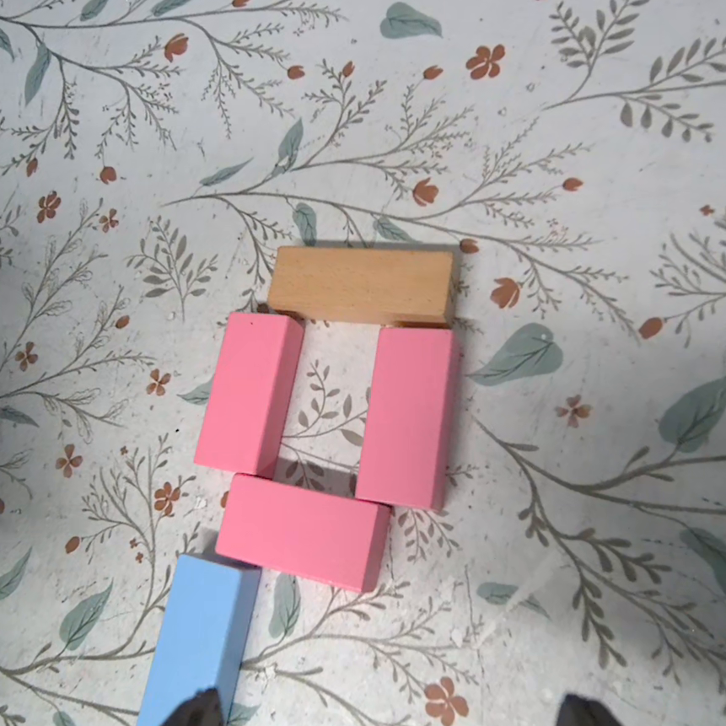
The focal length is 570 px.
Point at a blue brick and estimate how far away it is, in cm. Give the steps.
Location: (203, 625)
Endpoints: (157, 642), (240, 662)
Apparent size = √((240 - 157)² + (662 - 642)²) = 85 px
Physical size ≈ 3.2 cm
Depth = focal length · physical size / apparent size = 570 · 3.2 / 85 = 21.5 cm
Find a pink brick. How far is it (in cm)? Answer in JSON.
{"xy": [310, 534], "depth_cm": 20.3}
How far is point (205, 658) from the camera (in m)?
0.203
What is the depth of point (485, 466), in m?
0.204
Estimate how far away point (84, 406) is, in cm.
26.6
